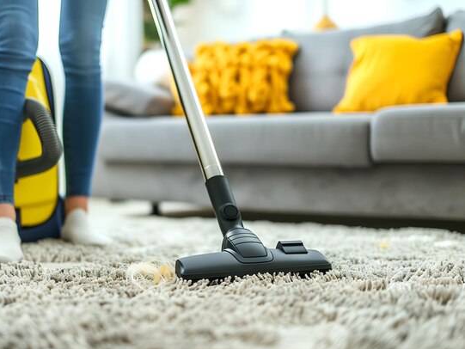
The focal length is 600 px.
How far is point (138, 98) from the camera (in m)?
2.062
